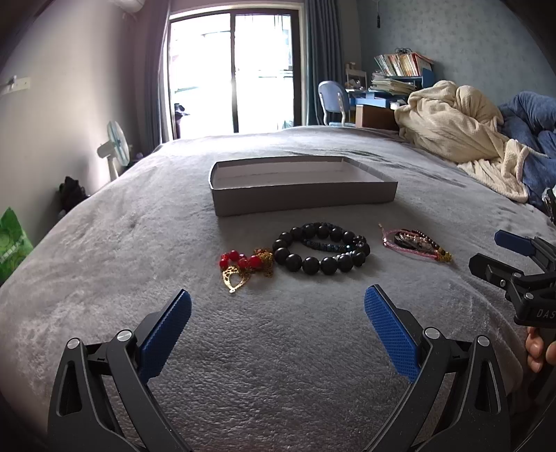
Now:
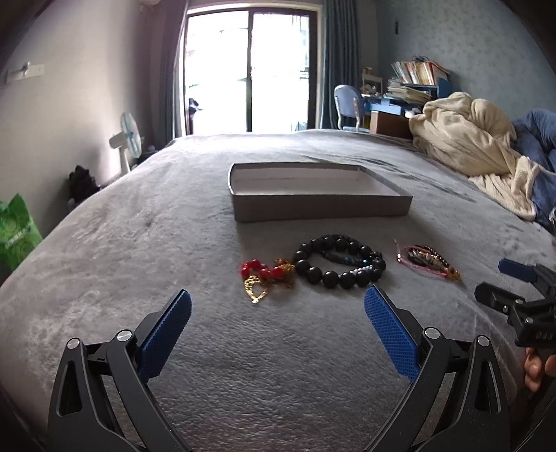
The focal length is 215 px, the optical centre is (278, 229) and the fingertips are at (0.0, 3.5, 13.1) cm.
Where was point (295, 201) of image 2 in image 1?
[277, 193]
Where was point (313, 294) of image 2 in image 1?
[293, 281]
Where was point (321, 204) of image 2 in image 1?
[302, 194]
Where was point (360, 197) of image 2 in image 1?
[343, 185]
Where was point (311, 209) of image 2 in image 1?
[293, 200]
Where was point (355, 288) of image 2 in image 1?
[337, 273]
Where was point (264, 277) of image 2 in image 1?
[242, 267]
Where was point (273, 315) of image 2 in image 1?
[249, 304]
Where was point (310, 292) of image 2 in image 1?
[289, 280]
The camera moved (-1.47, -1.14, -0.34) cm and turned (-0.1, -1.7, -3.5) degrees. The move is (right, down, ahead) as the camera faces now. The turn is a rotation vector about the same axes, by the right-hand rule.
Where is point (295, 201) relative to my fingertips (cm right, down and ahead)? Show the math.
In image 1: (277, 193)
Lens distortion: small
With the camera's turn undone = (277, 193) rotated by (0.1, 1.7, 3.5) degrees = (286, 193)
Disparity in x = 286 - 295 = -9 px, too small to triangulate
Estimated depth ≈ 26.9 cm
Right of the camera = (x - centre x) * depth / focal length = (295 - 278) * 26.9 / 215 = 2.1 cm
Down from the camera = (y - centre y) * depth / focal length = (201 - 229) * 26.9 / 215 = -3.5 cm
From the fingertips = (right, down, depth) - fingertips = (2.1, -3.5, 26.9) - (0.0, 3.5, 13.1) = (2.1, -7.0, 13.8) cm
Would the fingertips close on that exact spot? no
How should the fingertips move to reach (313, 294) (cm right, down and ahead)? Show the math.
In image 1: (293, 281)
Lens distortion: too large to triangulate
Estimated depth ≈ 16.5 cm
Right of the camera ≈ 2.9 cm
Down from the camera ≈ 5.2 cm
From the fingertips = (right, down, depth) - fingertips = (2.9, 5.2, 16.5) - (0.0, 3.5, 13.1) = (2.9, 1.7, 3.4) cm
Would the fingertips close on that exact spot? no
